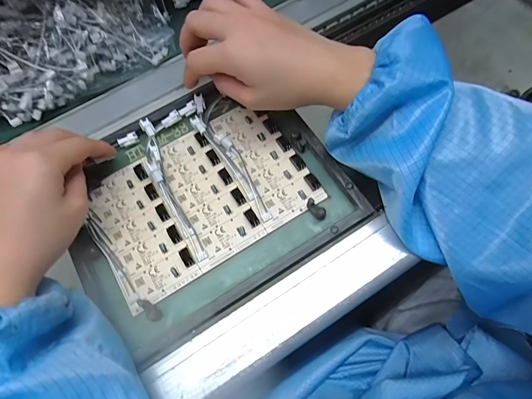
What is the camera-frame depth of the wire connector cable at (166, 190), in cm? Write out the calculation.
Edges: (139, 121), (198, 262)
Real span across the view: about 13.7 cm
Span in the image = sqrt((198 - 139)^2 + (262 - 121)^2) = 153 px
Focal length: about 330 px
Depth = focal length * real span / span in the image = 330 * 13.7 / 153 = 29.5 cm
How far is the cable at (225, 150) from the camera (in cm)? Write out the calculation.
Edges: (215, 100), (265, 222)
Real span across the view: about 12.4 cm
Span in the image = sqrt((265 - 215)^2 + (222 - 100)^2) = 132 px
Depth = focal length * real span / span in the image = 330 * 12.4 / 132 = 31.0 cm
